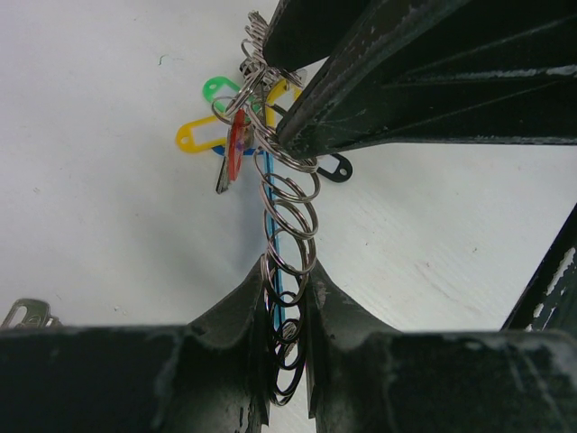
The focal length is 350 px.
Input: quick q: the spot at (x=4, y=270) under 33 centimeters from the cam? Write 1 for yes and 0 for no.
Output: 1
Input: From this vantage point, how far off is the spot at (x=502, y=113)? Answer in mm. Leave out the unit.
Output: 84
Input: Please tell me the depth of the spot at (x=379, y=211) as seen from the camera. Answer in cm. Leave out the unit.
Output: 24.8
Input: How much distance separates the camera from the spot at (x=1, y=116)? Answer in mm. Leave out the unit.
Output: 228
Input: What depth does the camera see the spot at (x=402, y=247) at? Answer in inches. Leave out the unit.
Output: 9.5
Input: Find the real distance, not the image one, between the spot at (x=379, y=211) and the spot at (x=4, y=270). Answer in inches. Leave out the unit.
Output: 9.2
